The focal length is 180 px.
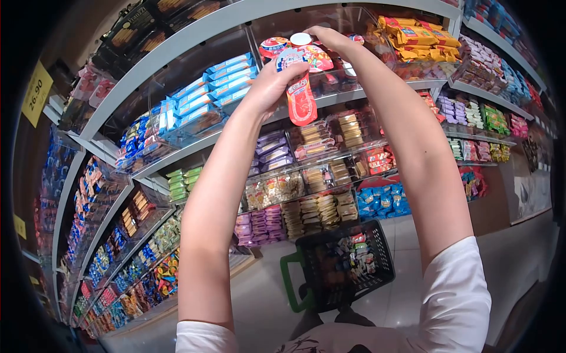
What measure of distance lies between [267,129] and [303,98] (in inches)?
15.01

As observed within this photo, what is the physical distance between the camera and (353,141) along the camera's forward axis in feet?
2.00

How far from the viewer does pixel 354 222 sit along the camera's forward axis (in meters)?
1.06

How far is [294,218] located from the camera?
116.7cm

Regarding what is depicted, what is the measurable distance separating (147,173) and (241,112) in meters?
0.62

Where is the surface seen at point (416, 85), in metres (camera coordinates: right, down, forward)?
(0.458, -0.340, 0.465)

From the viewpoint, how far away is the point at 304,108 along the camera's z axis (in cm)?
29.9

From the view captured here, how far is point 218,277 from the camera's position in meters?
0.20

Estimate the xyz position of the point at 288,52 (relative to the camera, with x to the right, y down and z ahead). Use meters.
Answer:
(-0.002, -0.191, 0.222)

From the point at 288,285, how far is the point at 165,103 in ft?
2.29

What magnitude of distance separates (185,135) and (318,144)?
1.386 feet

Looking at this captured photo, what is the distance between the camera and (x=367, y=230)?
1.13 metres

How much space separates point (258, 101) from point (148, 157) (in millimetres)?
442

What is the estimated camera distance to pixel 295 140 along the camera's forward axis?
0.67 metres

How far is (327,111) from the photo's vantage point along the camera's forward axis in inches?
27.19

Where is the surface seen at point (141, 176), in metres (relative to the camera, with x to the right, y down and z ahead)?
(-0.614, -0.014, 0.564)

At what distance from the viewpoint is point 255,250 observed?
54.46 inches
